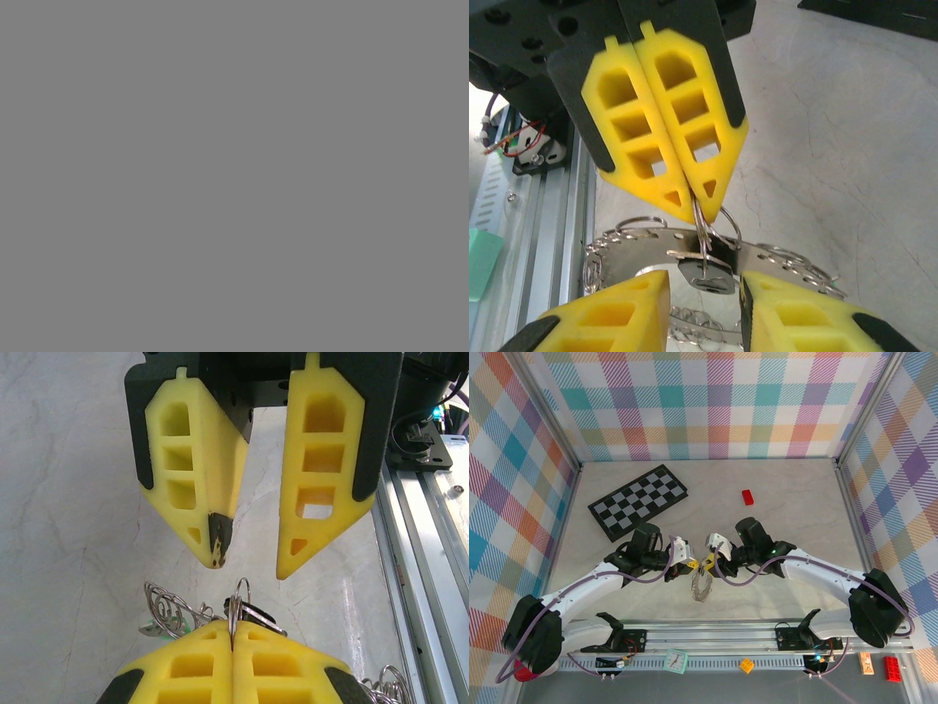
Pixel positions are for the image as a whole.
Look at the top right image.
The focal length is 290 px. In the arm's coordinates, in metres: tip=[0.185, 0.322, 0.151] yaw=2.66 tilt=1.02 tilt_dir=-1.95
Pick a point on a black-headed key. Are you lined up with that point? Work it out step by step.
Black-headed key: pixel (707, 277)
Spot straight below the gripper: (736, 323)
Gap right in the picture ~ -0.004 m
Gap up in the picture ~ 0.009 m
Picture right, in the arm's axes = (cos(yaw), sin(yaw)) = (cos(2.66), sin(2.66)) = (-0.886, 0.463)
Picture up, in the arm's axes = (-sin(yaw), cos(yaw)) = (-0.463, -0.886)
Move = gap right * picture right + gap up * picture up = -0.004 * (-0.886, 0.463) + 0.009 * (-0.463, -0.886) = (-0.001, -0.010) m
Goal = tip + move = (0.185, 0.322) + (-0.001, -0.010) = (0.184, 0.312) m
Length of the move = sqrt((-0.001)**2 + (-0.010)**2) = 0.010 m
Lined up (within 0.02 m)? 0.010 < 0.02, so yes
